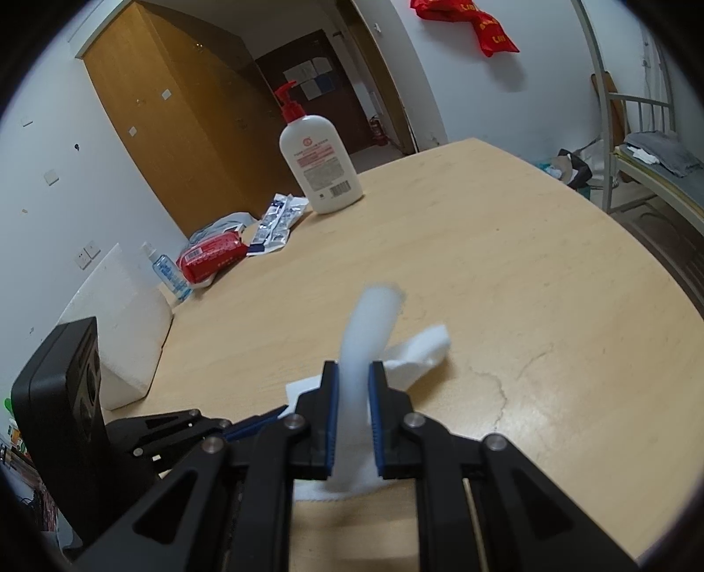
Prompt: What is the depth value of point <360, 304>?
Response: 14.0 centimetres

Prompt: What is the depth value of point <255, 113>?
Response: 209.8 centimetres

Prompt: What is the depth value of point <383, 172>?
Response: 43.2 centimetres

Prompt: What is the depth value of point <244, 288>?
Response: 33.7 centimetres

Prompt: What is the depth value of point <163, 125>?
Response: 110.2 centimetres

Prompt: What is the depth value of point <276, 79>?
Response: 274.7 centimetres

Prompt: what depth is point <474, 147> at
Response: 37.9 centimetres

